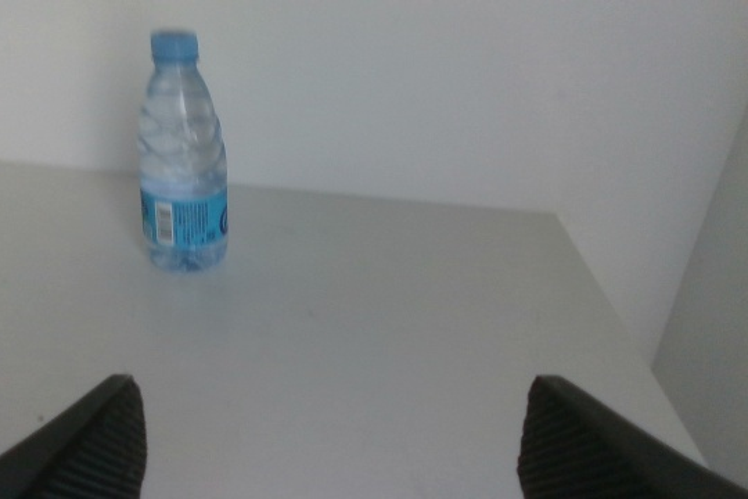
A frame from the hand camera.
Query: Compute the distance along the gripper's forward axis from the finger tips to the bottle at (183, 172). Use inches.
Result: 13.3
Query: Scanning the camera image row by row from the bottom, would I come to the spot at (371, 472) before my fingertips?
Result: yes
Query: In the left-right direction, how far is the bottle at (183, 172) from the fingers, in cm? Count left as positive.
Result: 9.5
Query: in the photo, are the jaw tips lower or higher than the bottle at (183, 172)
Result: lower
